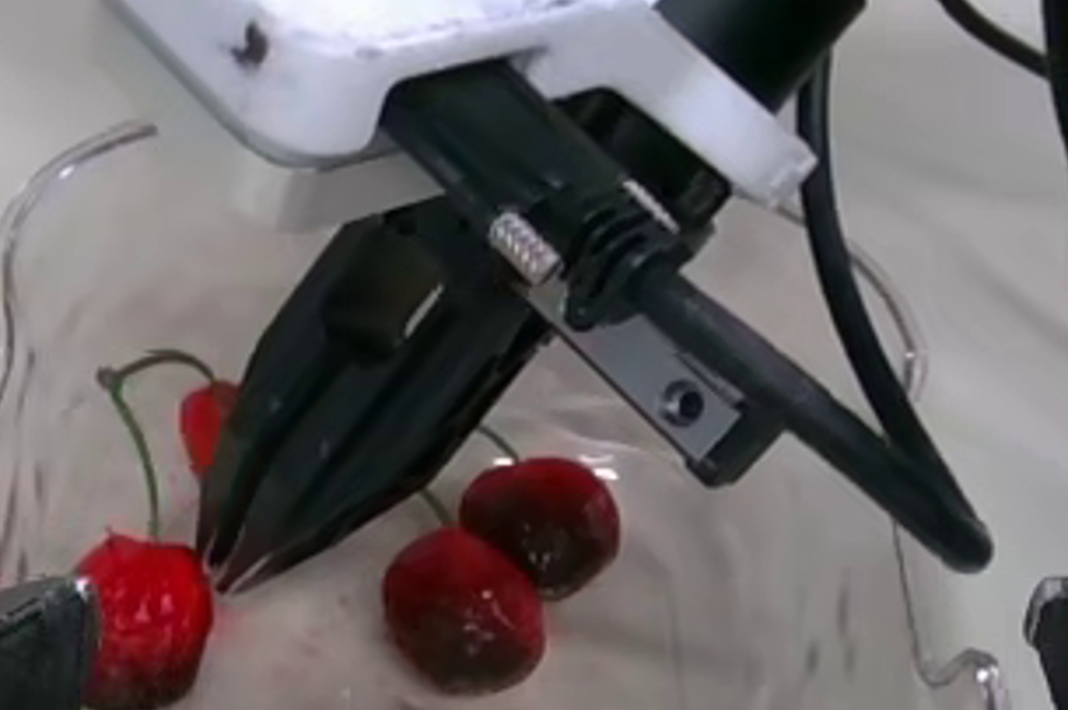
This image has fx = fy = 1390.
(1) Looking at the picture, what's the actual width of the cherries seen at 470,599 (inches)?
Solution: About 1.3 inches across.
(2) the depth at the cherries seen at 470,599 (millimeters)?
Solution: I'd say 254 millimeters.
